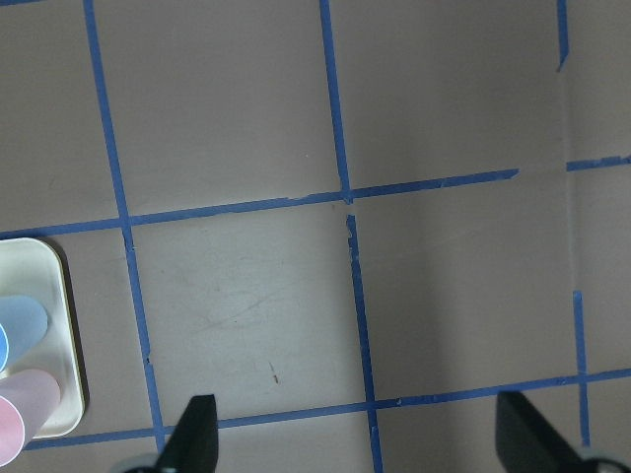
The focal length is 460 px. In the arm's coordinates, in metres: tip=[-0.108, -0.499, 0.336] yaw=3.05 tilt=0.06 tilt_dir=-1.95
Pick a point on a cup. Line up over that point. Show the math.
Cup: at (30, 393)
Where the gripper would land: (327, 273)
Offset right in the image ~ -0.305 m
Offset up in the image ~ -0.111 m
Image right, in the arm's axes = (cos(yaw), sin(yaw)) = (cos(3.05), sin(3.05)) = (-0.996, 0.091)
Image up, in the arm's axes = (-sin(yaw), cos(yaw)) = (-0.091, -0.996)
Move = offset right * image right + offset up * image up = -0.305 * (-0.996, 0.091) + (-0.111) * (-0.091, -0.996) = (0.314, 0.083) m
New position = tip + move = (-0.108, -0.499) + (0.314, 0.083) = (0.206, -0.416) m
Length of the move = sqrt(0.314**2 + 0.083**2) = 0.325 m
Lined up to begin with (within 0.02 m)? 0.325 >= 0.02, so no
